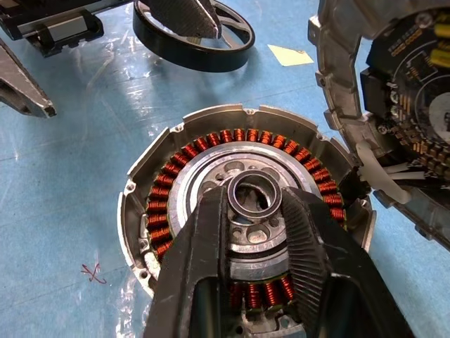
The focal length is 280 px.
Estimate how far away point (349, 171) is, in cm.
11.1
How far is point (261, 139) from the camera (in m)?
0.127
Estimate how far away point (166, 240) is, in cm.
10.3
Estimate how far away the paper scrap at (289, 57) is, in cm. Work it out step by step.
Physical span ≈ 3.0 cm
Endpoints: (273, 54), (313, 62)
Span in pixels = √((313 − 273)² + (62 − 54)²) = 41 px
Depth = focal length × physical span ÷ span in pixels = 280 × 3.0 ÷ 41 = 20.5 cm
